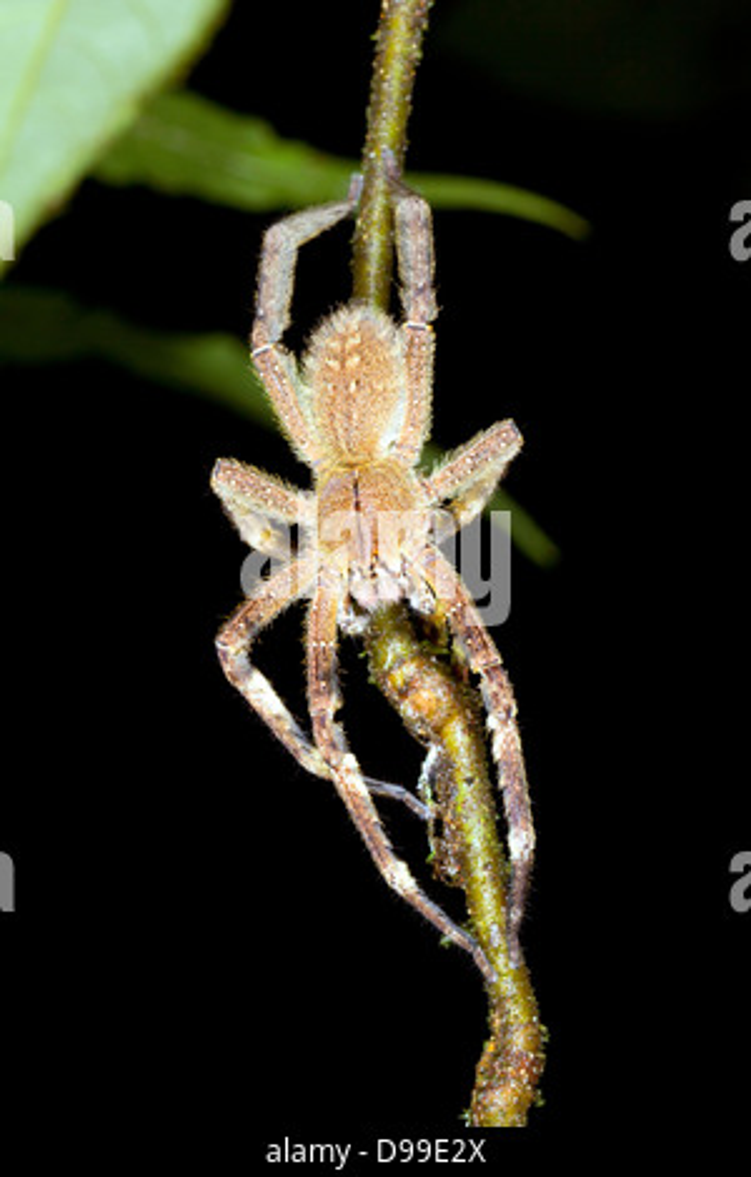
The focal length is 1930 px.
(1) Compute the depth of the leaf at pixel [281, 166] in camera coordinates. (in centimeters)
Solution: 19.4 cm
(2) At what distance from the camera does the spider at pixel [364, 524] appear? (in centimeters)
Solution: 19.2 cm
